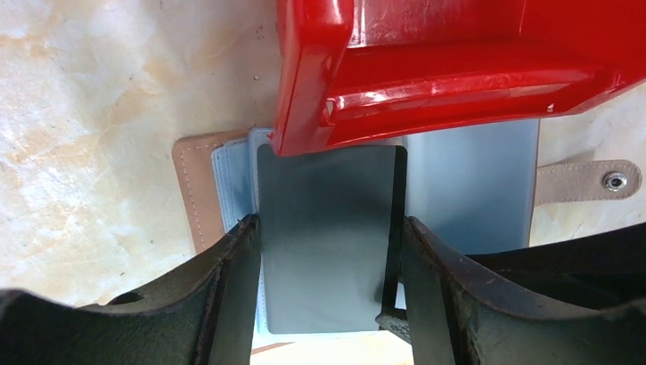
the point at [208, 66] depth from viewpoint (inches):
5
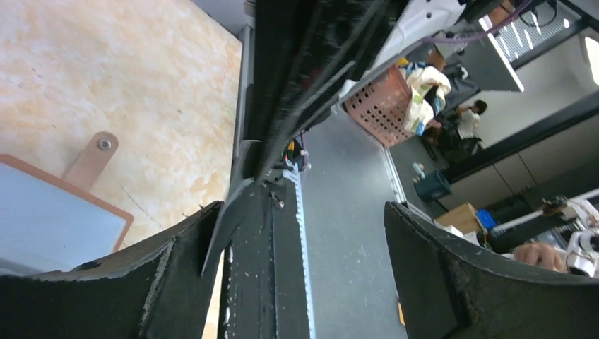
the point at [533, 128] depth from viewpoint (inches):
161
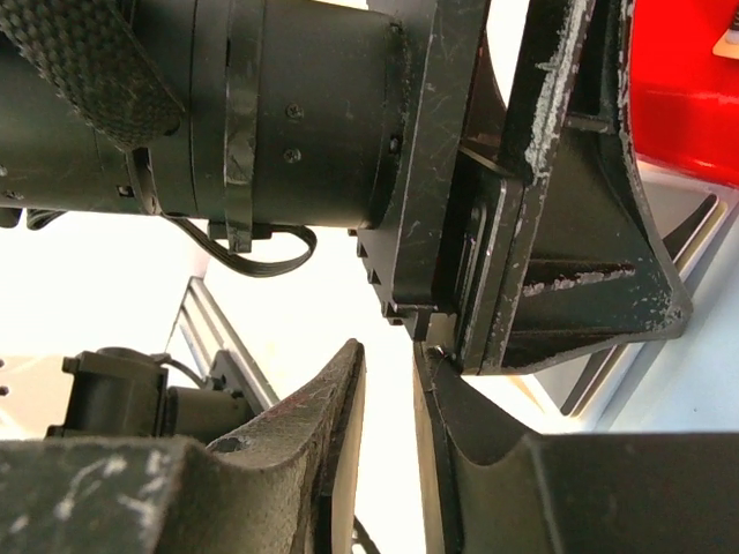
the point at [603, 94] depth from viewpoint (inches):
4
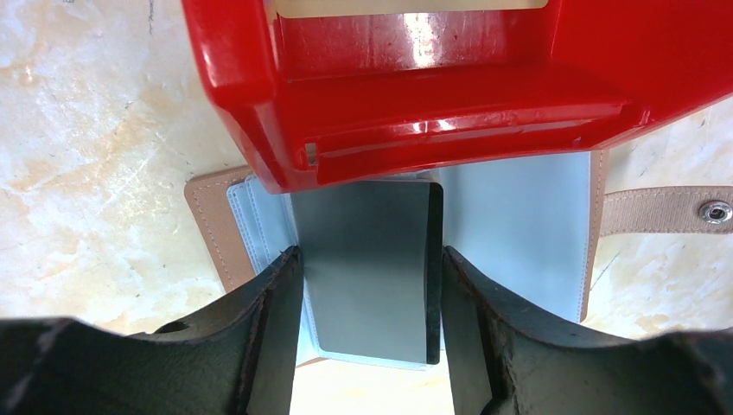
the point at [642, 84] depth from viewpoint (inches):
4
